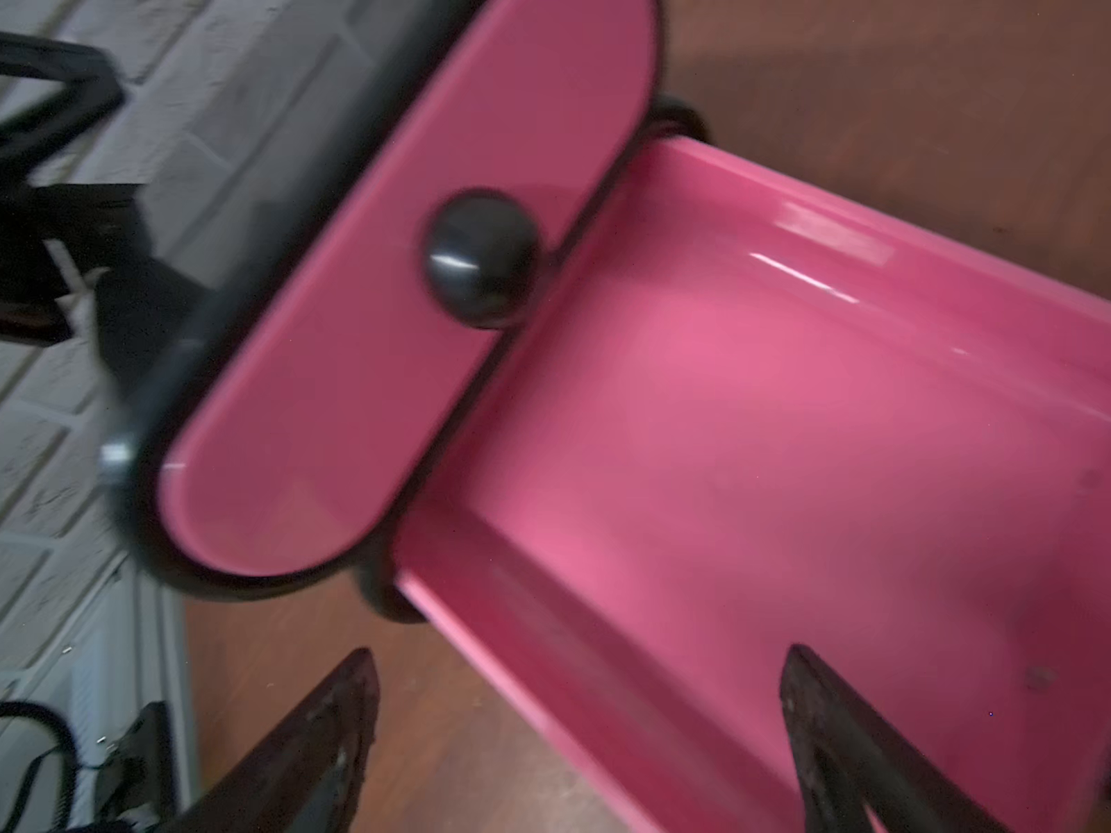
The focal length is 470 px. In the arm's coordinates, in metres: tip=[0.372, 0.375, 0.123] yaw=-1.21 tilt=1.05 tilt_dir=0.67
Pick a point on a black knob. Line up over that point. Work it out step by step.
Black knob: at (481, 247)
Spot straight below the gripper: (692, 680)
Error right in the picture: about -0.005 m
Error up in the picture: about 0.079 m
Picture right, in the arm's axes = (cos(yaw), sin(yaw)) = (cos(-1.21), sin(-1.21)) = (0.353, -0.936)
Picture up, in the arm's axes = (-sin(yaw), cos(yaw)) = (0.936, 0.353)
Move = error right * picture right + error up * picture up = -0.005 * (0.353, -0.936) + 0.079 * (0.936, 0.353) = (0.072, 0.033) m
Target = tip + move = (0.372, 0.375) + (0.072, 0.033) = (0.444, 0.408) m
Length of the move = sqrt(0.072^2 + 0.033^2) = 0.079 m
Lined up to begin with (within 0.02 m)? 0.079 >= 0.02, so no
